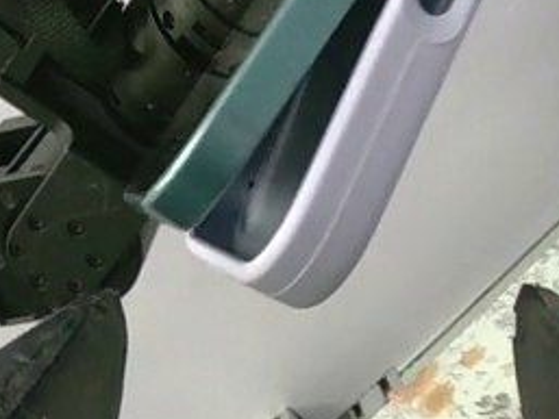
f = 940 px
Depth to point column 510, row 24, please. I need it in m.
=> 0.718 m.
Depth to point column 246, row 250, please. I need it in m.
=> 0.134 m.
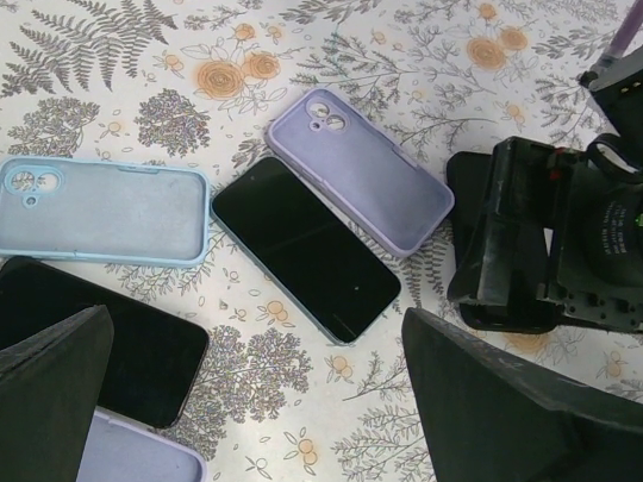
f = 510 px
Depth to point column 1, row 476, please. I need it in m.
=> 0.083 m.
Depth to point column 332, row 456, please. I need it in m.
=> 0.338 m.
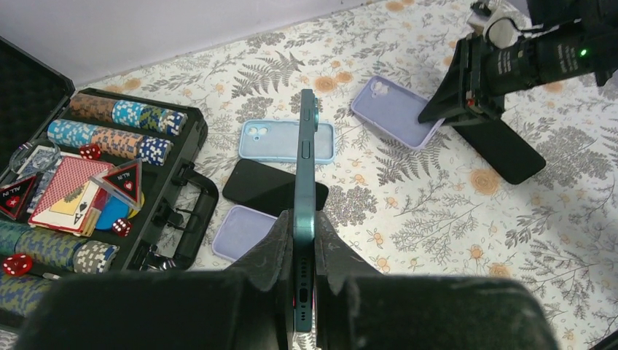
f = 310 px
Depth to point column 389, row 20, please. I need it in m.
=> 0.672 m.
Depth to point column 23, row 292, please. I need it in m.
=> 0.328 m.
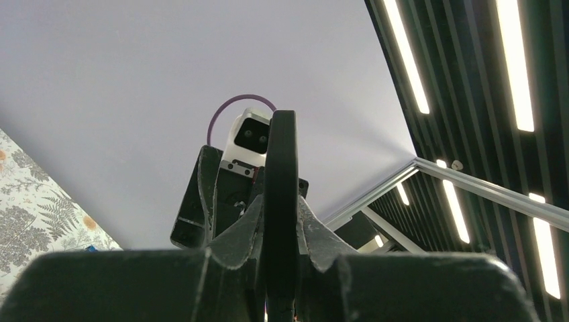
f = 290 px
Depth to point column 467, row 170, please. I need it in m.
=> 2.742 m.
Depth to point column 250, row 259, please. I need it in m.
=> 0.069 m.
